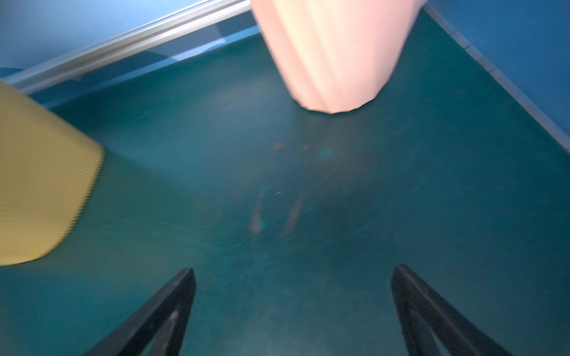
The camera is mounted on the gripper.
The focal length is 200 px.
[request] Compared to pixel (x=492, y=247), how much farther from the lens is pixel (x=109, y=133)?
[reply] Approximately 0.224 meters
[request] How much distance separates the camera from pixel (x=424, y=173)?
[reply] Approximately 0.222 meters
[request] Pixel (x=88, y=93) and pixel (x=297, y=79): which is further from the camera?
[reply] Pixel (x=88, y=93)
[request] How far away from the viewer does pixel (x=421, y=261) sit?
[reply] Approximately 0.187 meters
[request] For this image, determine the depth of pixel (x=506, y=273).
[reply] Approximately 0.170 meters
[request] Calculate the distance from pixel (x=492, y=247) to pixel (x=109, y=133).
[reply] Approximately 0.598 meters
